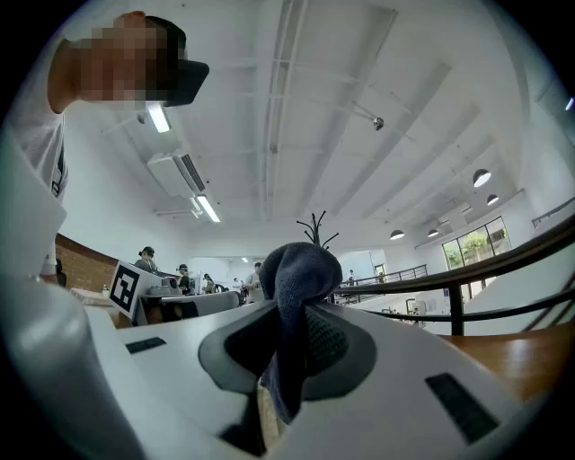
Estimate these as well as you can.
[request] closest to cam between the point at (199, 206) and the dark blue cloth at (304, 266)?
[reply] the dark blue cloth at (304, 266)
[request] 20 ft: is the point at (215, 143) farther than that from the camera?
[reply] no
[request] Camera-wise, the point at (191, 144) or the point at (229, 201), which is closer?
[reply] the point at (191, 144)
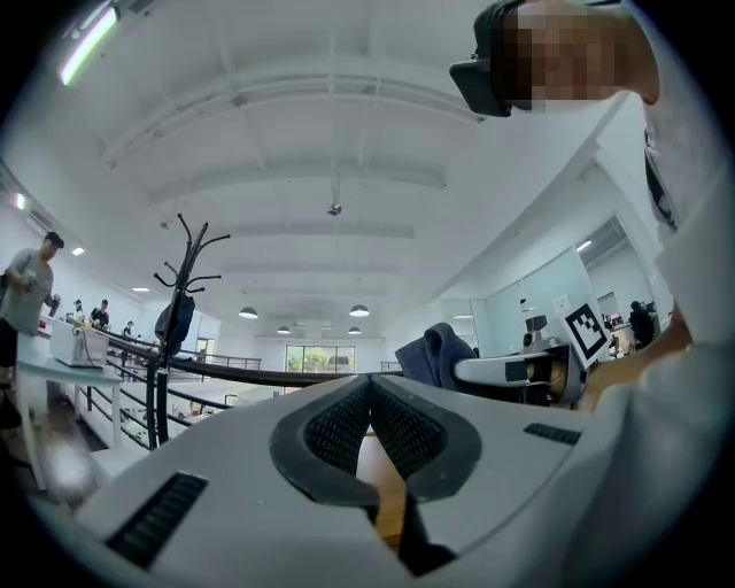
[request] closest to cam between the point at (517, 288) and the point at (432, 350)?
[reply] the point at (432, 350)
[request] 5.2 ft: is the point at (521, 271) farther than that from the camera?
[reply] yes
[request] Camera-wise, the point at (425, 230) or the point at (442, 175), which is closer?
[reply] the point at (442, 175)
